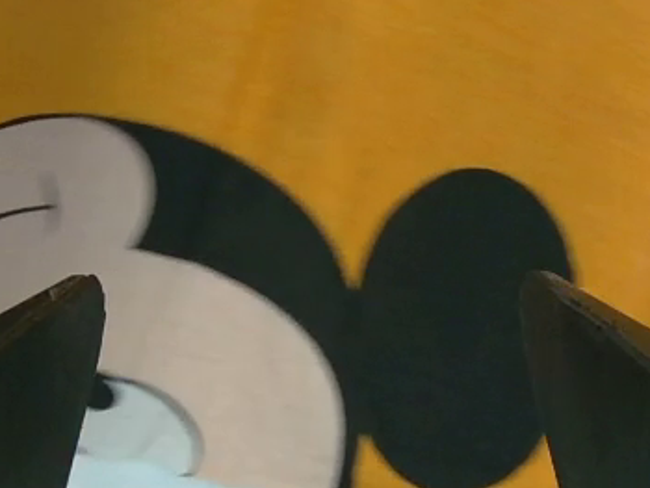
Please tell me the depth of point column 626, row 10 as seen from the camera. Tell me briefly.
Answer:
About 36.5 centimeters.
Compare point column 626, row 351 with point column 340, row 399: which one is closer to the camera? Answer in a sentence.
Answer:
Point column 626, row 351 is in front.
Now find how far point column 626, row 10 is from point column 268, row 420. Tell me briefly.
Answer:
About 27.0 centimeters, straight-line.
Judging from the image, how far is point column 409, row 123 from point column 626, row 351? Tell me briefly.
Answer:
About 24.7 centimeters, straight-line.
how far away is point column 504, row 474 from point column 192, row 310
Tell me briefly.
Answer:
About 18.7 centimeters apart.
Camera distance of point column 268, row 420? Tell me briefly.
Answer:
34.1 centimeters.
